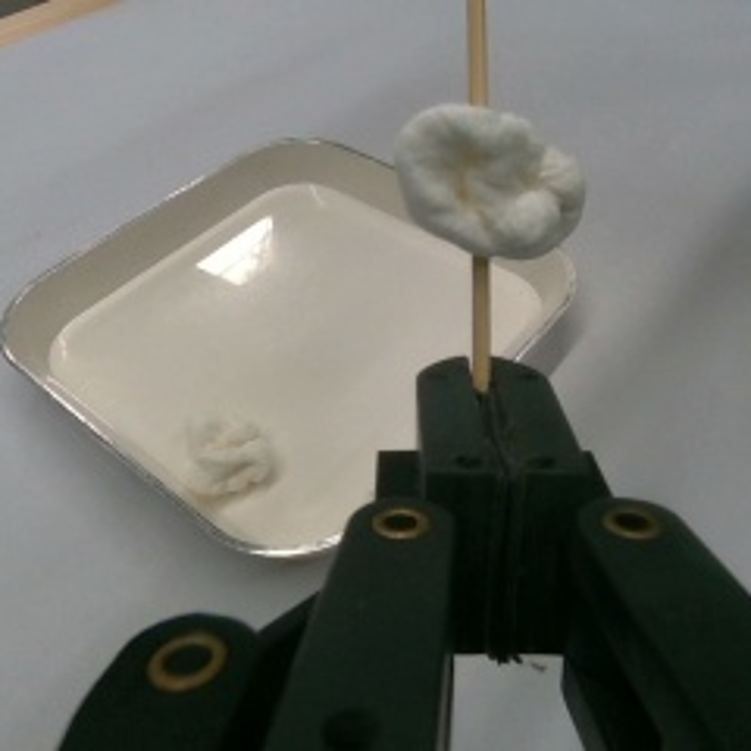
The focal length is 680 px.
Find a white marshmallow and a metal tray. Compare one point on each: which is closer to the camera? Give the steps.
White marshmallow: pixel (489, 179), depth ~ 9.6 cm
Metal tray: pixel (86, 283), depth ~ 24.1 cm
Compare the depths: 9.6 < 24.1
Closer: white marshmallow
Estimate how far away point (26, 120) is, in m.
0.339
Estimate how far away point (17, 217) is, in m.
0.286
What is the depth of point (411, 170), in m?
0.098
